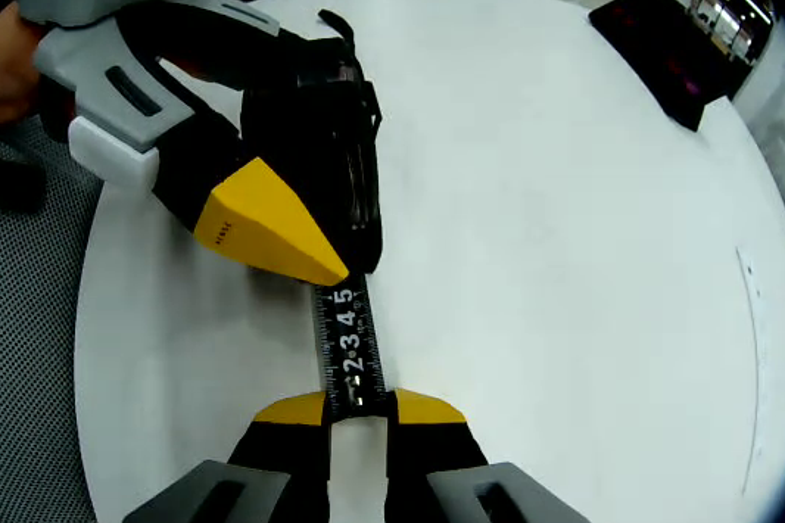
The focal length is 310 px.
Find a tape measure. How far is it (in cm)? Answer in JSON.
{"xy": [348, 348], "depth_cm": 11.3}
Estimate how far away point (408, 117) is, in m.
0.189
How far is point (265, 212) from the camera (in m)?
0.091
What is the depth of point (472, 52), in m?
0.221
